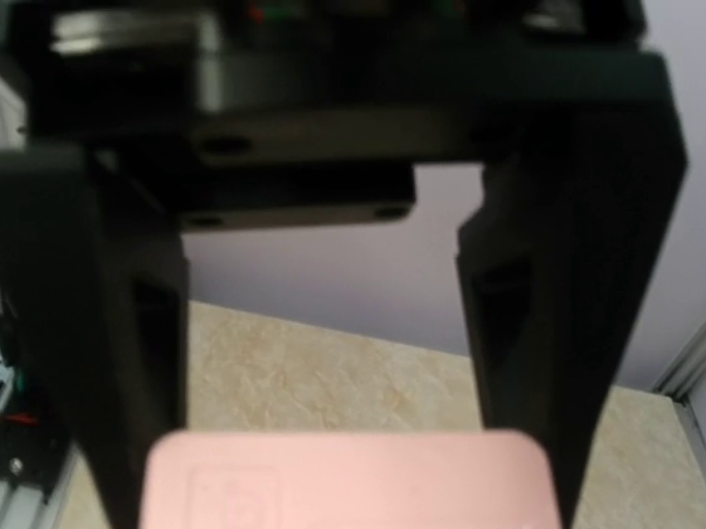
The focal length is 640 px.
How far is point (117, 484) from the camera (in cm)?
9.1
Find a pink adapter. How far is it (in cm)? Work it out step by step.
Location: (256, 519)
Edges: (141, 517), (558, 517)
Span in pixels = 558 - 141 = 417 px
Physical span ≈ 5.8 cm
Distance from the camera = focal length * physical span / span in pixels = 640 * 5.8 / 417 = 8.9 cm
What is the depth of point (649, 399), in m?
0.80
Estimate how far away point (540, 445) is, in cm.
9.6
